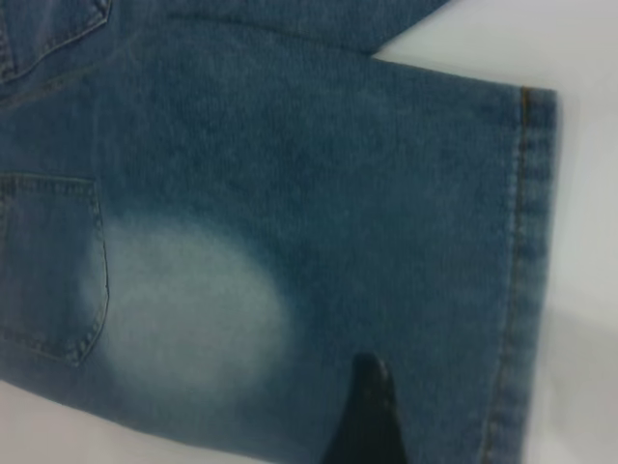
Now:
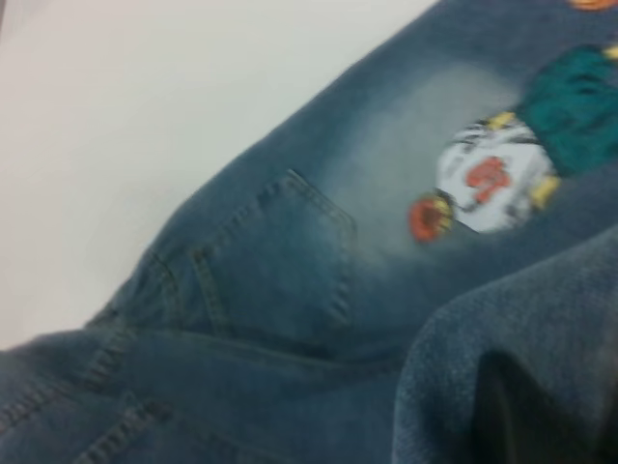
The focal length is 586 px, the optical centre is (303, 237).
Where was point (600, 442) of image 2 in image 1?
on the gripper
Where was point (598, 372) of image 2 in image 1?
on the gripper
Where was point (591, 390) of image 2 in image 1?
on the gripper
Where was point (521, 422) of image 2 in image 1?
on the gripper
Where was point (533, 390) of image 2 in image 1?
on the gripper
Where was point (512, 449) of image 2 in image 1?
on the gripper
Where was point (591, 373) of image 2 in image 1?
on the gripper
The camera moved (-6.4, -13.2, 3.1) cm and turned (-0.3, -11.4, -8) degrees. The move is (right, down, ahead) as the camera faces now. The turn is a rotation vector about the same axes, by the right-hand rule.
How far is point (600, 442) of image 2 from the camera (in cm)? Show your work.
In image 1: it moves with the camera, so can't triangulate
Depth ≈ 10.7 cm
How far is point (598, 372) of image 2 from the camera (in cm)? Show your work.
In image 1: it moves with the camera, so can't triangulate
Depth ≈ 11.3 cm
